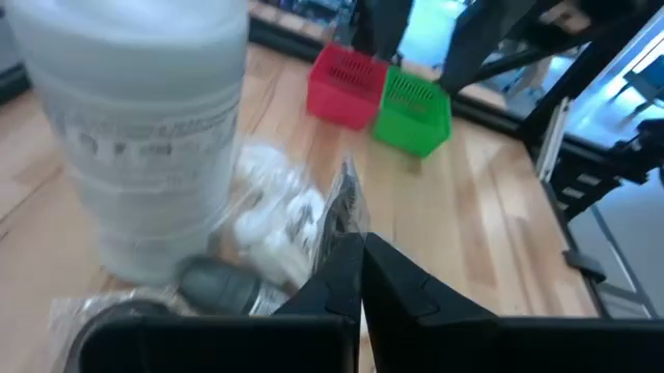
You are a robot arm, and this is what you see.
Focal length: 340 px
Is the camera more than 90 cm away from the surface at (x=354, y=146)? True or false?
False
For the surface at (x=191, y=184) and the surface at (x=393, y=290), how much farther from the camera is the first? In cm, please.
14
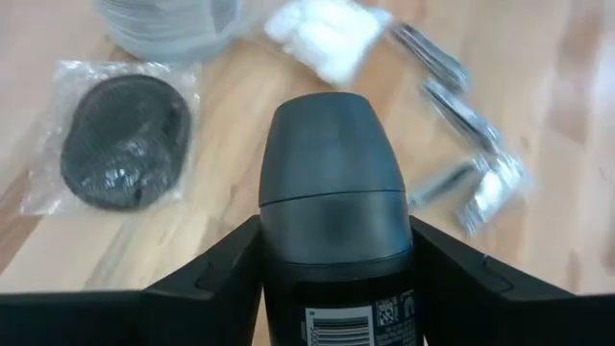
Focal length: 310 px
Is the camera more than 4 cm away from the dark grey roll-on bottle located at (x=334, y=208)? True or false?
True
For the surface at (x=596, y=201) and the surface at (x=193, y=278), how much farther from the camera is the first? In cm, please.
20
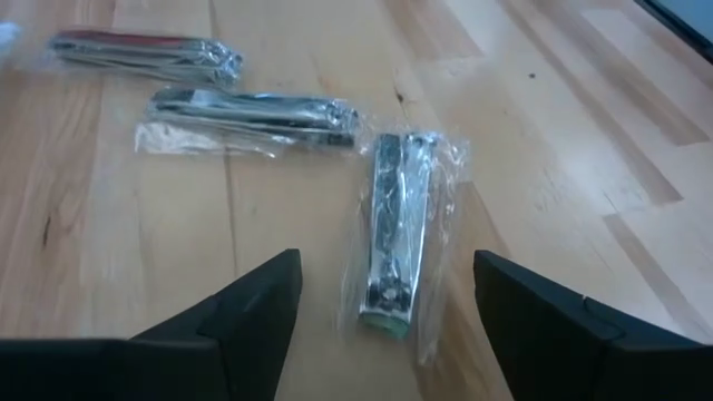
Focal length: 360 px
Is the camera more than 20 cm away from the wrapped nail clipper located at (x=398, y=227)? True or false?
False
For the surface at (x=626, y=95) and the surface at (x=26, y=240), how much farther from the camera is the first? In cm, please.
8
